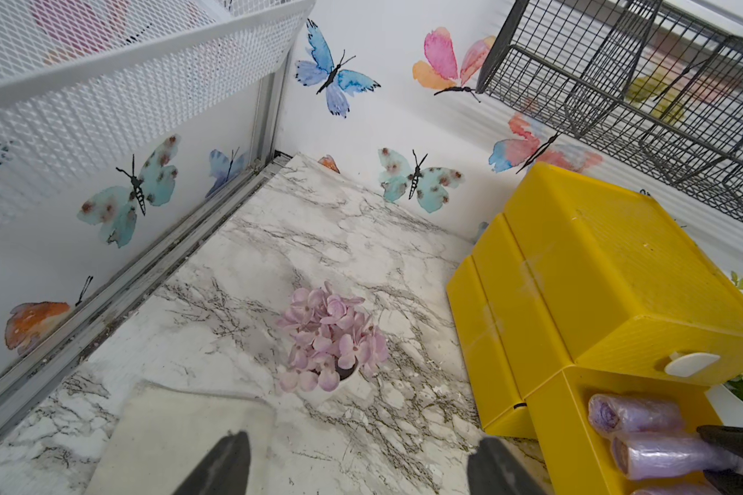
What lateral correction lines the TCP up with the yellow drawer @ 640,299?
right by 222 mm
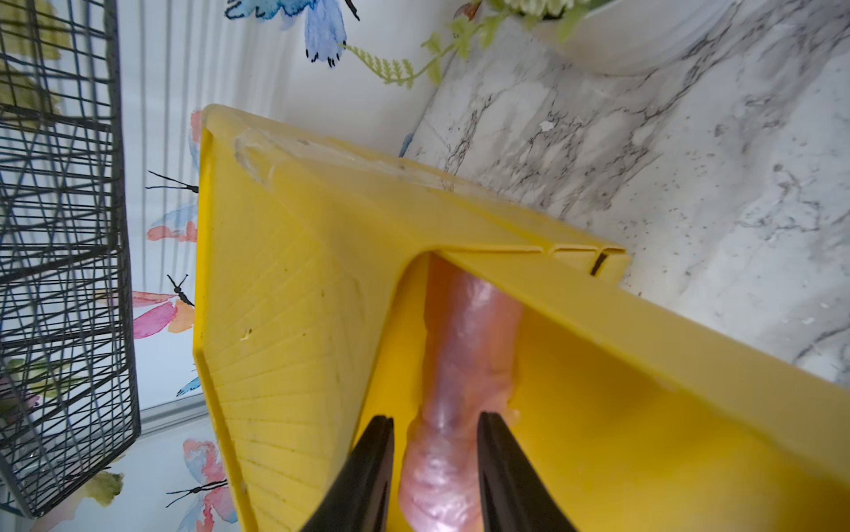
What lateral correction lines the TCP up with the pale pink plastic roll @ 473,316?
right by 15 mm
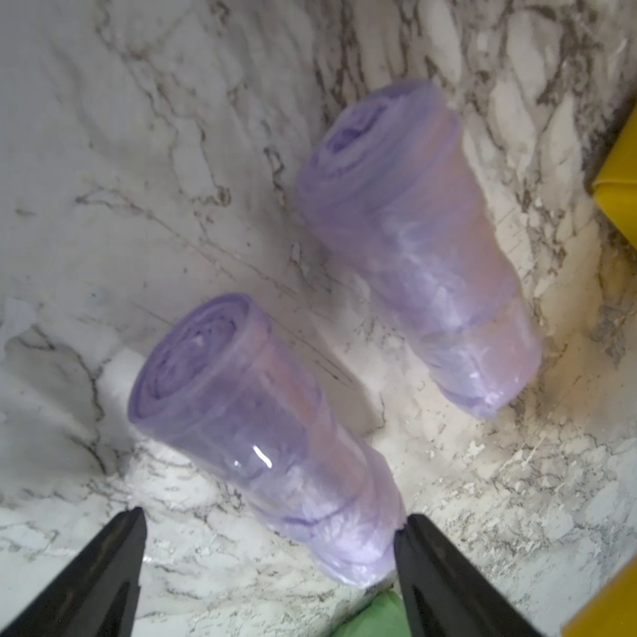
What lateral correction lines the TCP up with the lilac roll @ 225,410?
left by 9 mm
